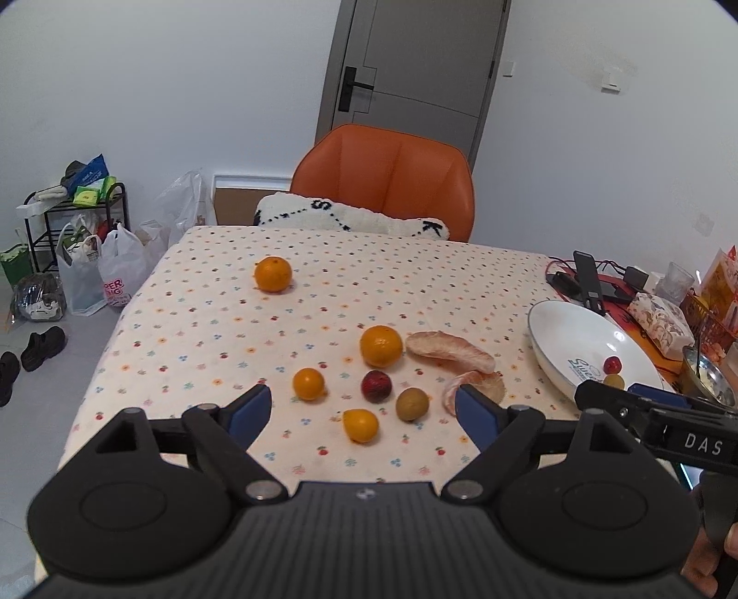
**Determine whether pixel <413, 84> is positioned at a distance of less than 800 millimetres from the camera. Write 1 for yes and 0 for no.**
0

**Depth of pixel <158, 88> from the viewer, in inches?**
46.2 inches

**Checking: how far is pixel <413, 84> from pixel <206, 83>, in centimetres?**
101.6 centimetres

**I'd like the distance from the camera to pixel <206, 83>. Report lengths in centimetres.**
124.1 centimetres

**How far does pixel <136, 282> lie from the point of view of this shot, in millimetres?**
1235 millimetres

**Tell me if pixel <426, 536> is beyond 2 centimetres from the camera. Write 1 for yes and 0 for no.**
1

